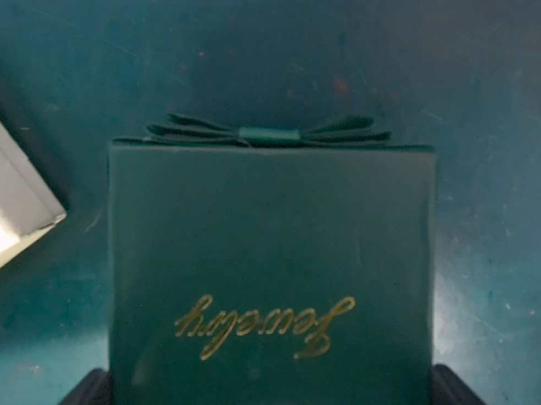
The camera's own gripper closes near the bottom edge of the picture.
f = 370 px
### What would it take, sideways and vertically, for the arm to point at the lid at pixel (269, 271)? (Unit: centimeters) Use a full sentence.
Lining the jaws up with the lid requires a translation of 0.2 cm right and 3.1 cm up.

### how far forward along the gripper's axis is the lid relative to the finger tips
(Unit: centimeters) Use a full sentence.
For the fingertips to be even with the lid, the arm must advance 1.1 cm.

